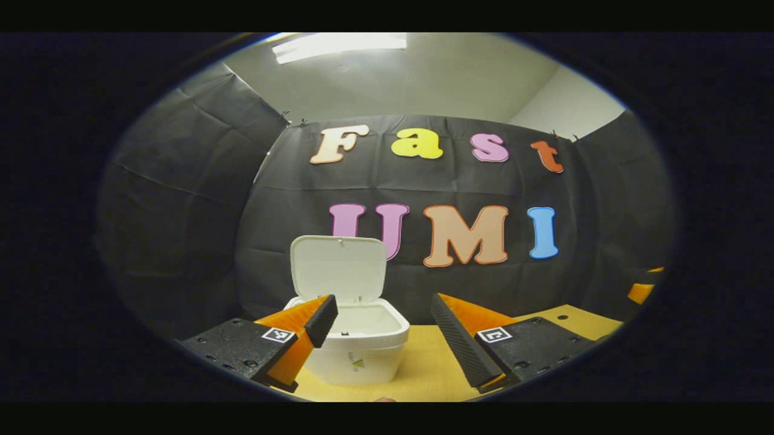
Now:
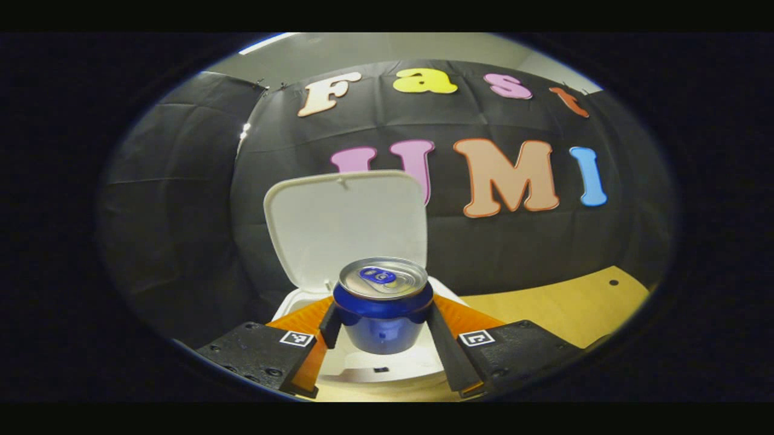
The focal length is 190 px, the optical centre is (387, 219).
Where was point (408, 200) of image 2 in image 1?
[374, 252]
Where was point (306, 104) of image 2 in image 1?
[319, 151]
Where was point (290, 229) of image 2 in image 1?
[304, 259]
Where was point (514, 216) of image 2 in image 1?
[465, 267]
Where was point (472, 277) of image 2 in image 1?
[426, 311]
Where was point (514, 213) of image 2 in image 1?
[465, 265]
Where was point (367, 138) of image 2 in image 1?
[360, 196]
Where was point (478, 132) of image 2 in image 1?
[447, 198]
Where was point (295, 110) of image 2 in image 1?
[309, 155]
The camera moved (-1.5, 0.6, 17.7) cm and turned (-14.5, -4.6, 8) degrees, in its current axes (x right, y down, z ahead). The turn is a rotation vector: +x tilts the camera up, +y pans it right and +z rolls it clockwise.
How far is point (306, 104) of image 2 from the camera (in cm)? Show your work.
Same point in image 1: (319, 151)
Lens distortion: too large to triangulate
Estimated depth ≈ 58.6 cm
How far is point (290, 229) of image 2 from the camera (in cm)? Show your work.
Same point in image 1: (304, 259)
Lens distortion: too large to triangulate
Estimated depth ≈ 20.4 cm
